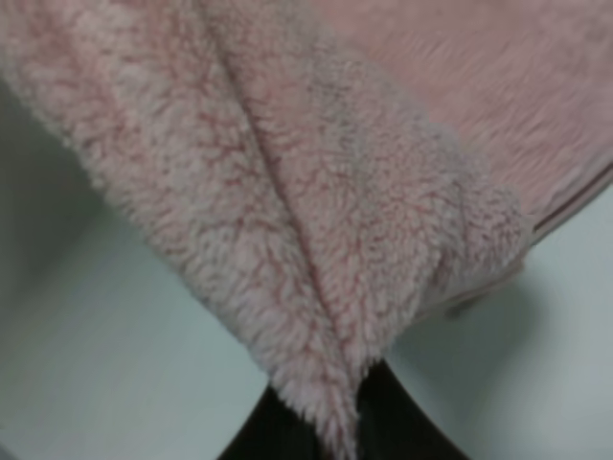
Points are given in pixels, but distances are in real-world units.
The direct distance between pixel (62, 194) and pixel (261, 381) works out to 0.107 m.
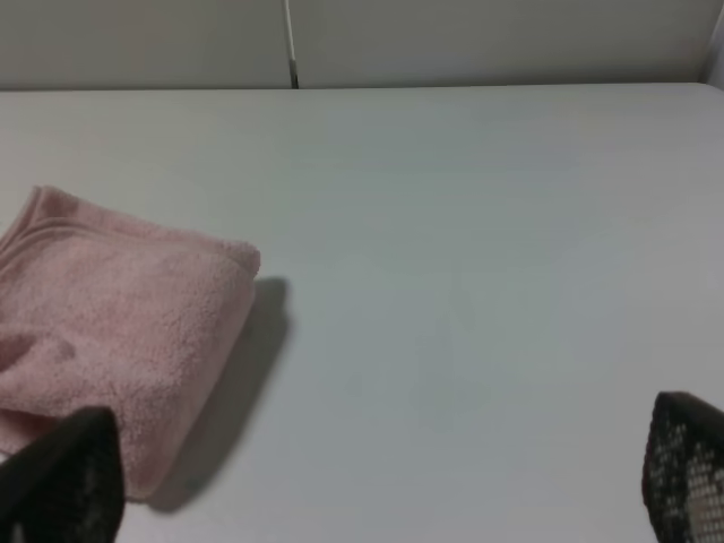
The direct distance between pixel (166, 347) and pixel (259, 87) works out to 0.403 m.
